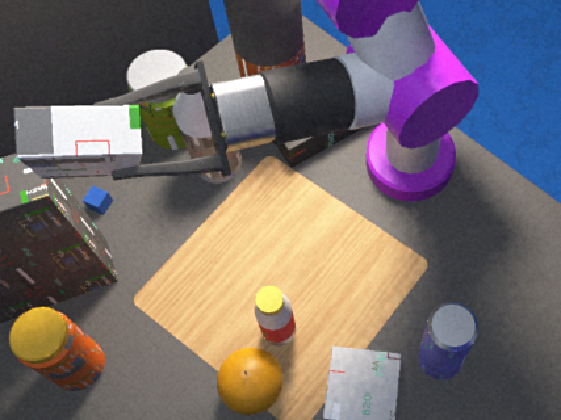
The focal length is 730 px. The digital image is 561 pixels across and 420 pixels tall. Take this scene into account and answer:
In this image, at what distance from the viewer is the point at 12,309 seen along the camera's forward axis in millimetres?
917

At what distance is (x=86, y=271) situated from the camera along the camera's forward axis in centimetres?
89.7

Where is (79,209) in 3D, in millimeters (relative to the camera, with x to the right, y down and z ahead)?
(-229, -1, 870)

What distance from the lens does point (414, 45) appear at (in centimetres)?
62.9

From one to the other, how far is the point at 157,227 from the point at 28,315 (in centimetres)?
22.7

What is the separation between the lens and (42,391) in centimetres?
89.6

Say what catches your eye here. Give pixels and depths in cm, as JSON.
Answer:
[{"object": "box", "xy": [361, 389], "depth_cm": 83.1}, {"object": "bottle", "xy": [275, 316], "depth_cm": 81.2}]

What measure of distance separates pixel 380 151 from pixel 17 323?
1.570ft

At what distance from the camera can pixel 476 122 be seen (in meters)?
1.75

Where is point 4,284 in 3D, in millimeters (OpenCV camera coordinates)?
(-308, 83, 859)

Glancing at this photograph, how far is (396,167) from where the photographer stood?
943 mm

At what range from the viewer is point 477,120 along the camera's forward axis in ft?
5.76

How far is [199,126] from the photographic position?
879 mm
